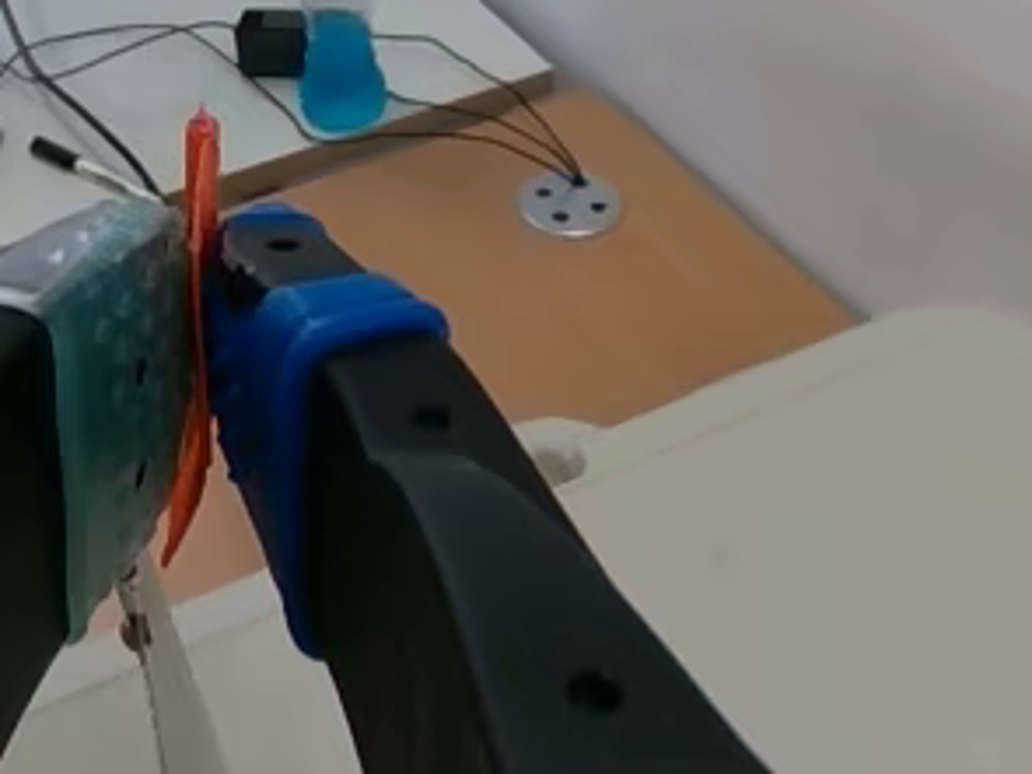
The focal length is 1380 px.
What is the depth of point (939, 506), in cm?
52.2
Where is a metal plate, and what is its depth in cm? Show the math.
Pixel: (571, 211)
Edges: (518, 202), (619, 211)
Apparent size = √((619 − 518)² + (211 − 202)²) = 101 px
True size ≈ 7.4 cm
Depth = focal length × true size ÷ apparent size = 1380 × 7.4 ÷ 101 = 101.1 cm
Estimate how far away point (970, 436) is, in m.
0.546
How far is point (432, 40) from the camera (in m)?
1.173
